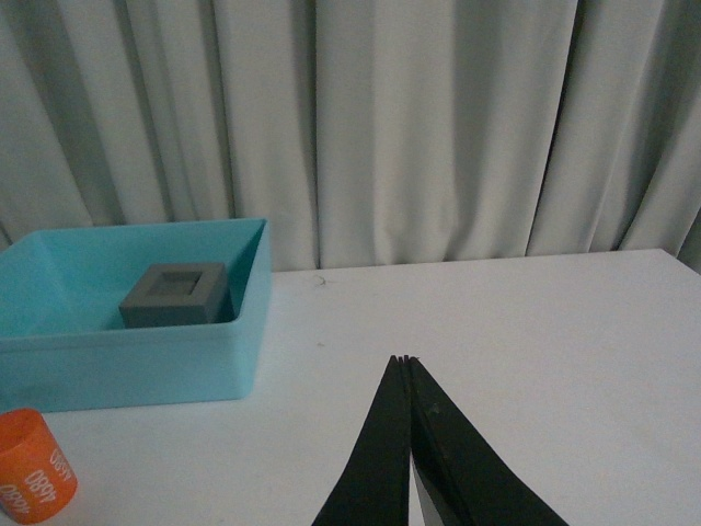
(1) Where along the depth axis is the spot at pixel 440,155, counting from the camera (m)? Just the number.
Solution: 0.600
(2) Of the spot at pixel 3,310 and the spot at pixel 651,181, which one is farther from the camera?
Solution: spot at pixel 651,181
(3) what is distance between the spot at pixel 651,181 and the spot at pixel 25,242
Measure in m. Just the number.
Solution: 0.862
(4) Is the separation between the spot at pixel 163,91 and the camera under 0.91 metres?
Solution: Yes
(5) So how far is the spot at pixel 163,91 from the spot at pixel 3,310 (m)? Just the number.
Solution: 0.321
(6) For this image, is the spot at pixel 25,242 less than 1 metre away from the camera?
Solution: Yes
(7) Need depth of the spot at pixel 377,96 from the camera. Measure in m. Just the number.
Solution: 0.527
